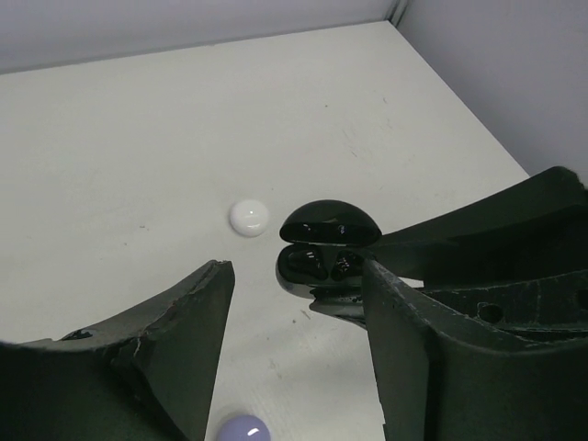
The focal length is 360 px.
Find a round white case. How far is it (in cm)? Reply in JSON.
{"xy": [248, 218], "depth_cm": 44.1}
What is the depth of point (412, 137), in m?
0.61
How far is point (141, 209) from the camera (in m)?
0.43
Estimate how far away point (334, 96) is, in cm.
61.2
